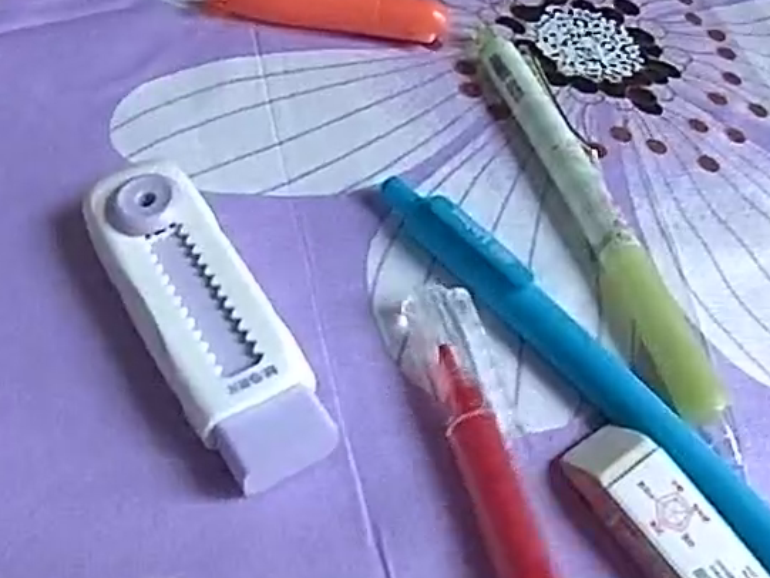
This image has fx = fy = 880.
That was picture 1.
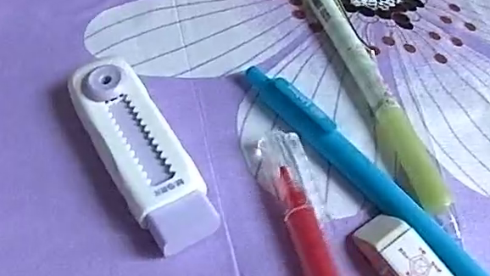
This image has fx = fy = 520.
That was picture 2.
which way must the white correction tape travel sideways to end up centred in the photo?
right
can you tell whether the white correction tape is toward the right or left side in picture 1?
left
